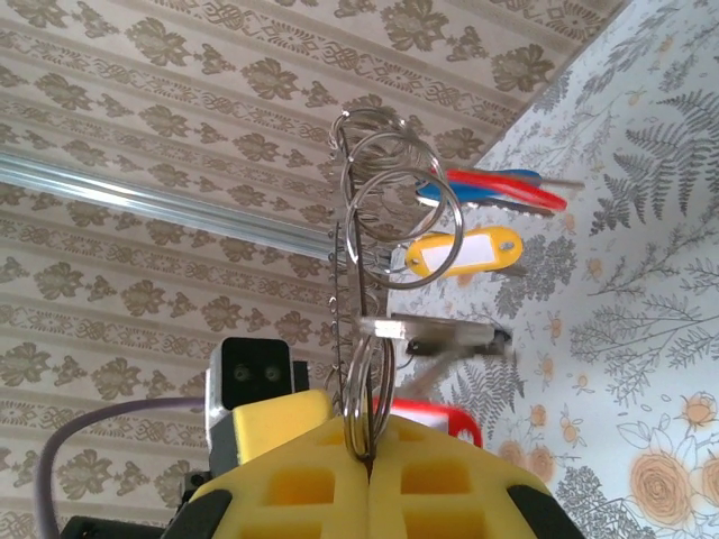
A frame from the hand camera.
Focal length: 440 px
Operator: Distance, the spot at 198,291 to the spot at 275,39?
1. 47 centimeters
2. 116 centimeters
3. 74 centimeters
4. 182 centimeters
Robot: 1. 47 centimeters
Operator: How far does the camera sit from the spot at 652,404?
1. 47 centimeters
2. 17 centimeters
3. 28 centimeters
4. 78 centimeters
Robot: 3. 28 centimeters
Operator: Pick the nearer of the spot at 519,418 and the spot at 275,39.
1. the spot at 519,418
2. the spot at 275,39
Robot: 1. the spot at 519,418
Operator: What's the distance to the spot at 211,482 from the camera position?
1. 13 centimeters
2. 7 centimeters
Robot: 2. 7 centimeters
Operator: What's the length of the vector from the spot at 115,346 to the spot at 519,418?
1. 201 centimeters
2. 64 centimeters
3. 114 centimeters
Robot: 2. 64 centimeters
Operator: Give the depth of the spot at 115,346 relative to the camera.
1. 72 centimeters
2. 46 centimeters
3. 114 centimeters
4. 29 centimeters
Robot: 1. 72 centimeters
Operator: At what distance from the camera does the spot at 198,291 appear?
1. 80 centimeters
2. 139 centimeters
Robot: 1. 80 centimeters
